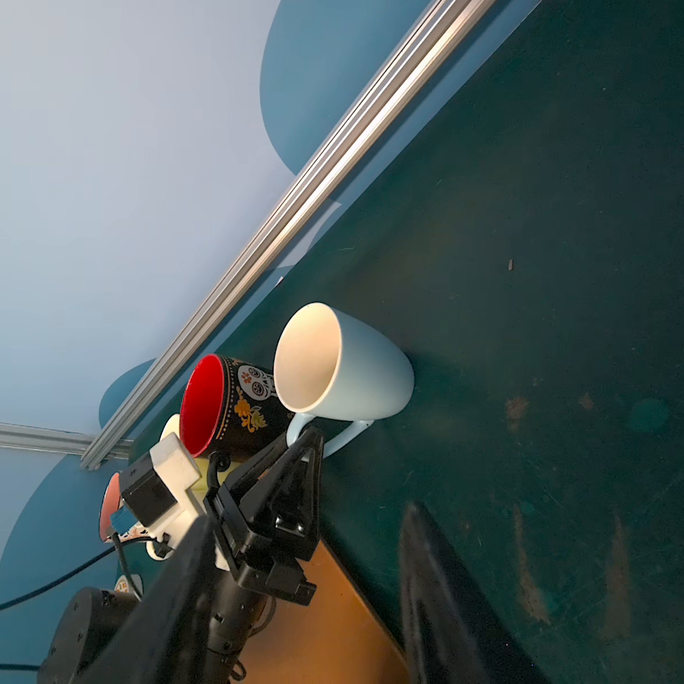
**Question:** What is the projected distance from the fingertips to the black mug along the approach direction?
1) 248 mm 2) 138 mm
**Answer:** 1

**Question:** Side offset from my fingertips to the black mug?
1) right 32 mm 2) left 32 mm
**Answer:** 2

